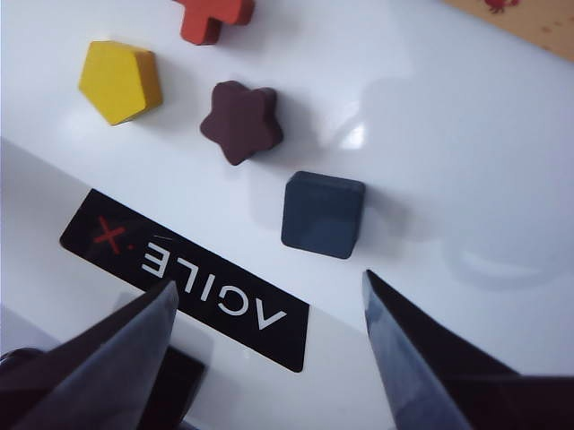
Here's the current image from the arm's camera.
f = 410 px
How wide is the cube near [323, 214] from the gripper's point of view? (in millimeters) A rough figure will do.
32 millimeters.
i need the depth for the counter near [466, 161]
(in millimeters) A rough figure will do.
151 millimeters.
